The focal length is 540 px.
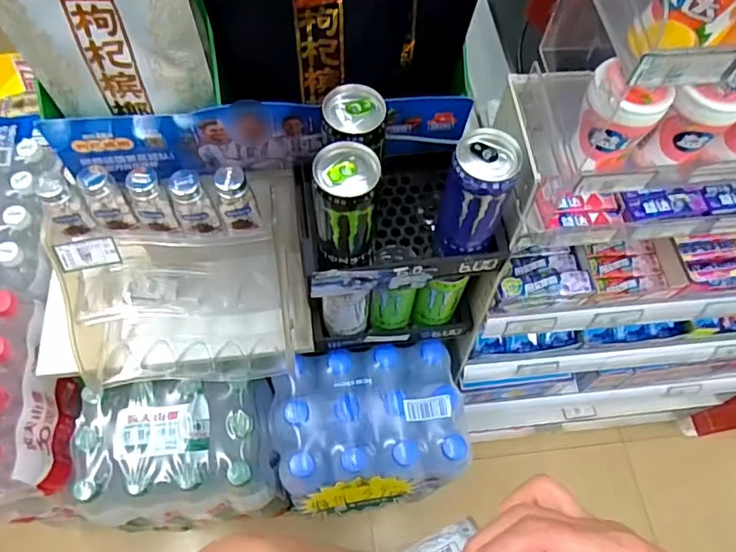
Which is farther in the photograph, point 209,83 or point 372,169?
point 209,83

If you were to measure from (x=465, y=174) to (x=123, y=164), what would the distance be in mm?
347

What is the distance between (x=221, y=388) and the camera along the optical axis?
0.713 metres

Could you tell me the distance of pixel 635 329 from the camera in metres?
0.793

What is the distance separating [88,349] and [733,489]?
133.6 cm

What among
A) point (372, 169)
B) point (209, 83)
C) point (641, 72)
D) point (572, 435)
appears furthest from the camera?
point (572, 435)

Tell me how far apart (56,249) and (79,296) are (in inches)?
3.04

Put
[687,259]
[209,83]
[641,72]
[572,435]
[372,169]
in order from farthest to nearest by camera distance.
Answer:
[572,435] > [687,259] > [209,83] > [372,169] > [641,72]

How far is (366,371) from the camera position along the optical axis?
2.463ft

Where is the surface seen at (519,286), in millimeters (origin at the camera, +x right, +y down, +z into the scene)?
(170, 12, 611)

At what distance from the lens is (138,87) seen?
49.8cm

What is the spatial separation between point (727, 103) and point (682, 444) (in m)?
1.125

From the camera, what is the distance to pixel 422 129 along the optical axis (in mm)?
561

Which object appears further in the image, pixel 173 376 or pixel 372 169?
pixel 173 376

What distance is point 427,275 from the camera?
1.771ft

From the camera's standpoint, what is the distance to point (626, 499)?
3.850 ft

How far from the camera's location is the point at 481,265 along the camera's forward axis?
554 mm

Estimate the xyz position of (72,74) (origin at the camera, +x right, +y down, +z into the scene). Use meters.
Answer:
(-0.264, -0.180, 0.485)

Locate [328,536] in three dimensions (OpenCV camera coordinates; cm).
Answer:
(-8.9, 58.7, 123.0)

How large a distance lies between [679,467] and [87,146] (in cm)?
135.7

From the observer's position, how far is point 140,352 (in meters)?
0.713

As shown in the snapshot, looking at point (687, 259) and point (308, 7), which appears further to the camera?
point (687, 259)

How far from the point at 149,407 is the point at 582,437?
3.137 ft
